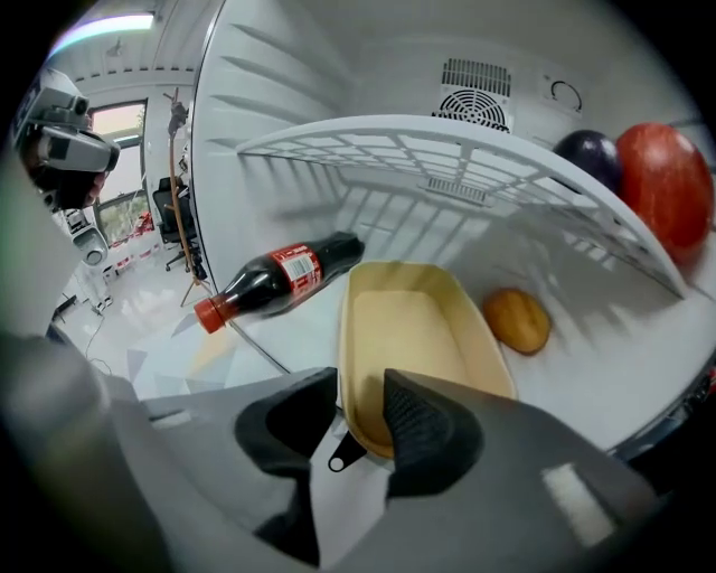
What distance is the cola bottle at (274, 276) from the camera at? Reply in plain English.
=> Its depth is about 0.151 m.
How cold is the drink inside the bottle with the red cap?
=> I can't tell the drink's temperature from a photo.
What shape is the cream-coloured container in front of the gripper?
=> Rectangular with rounded corners
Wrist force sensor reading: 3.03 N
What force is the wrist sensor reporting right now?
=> The wrist force sensor reports 3.03 N.
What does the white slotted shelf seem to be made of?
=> White plastic
